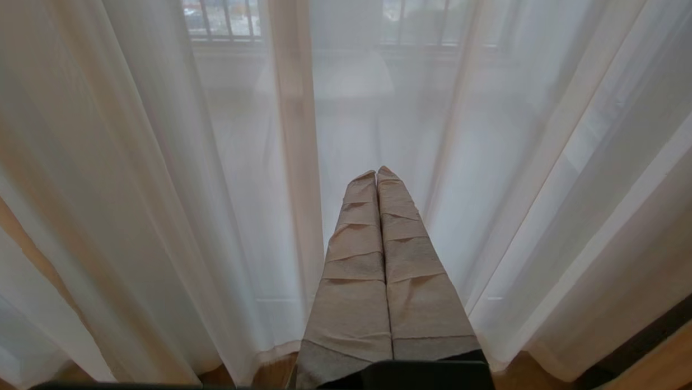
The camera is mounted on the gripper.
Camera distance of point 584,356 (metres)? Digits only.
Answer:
0.88
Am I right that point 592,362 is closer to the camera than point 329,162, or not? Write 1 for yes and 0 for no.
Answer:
0
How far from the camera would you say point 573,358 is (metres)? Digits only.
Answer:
0.91
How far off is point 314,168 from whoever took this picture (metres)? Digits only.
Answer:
0.56
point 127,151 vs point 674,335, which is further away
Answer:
point 674,335
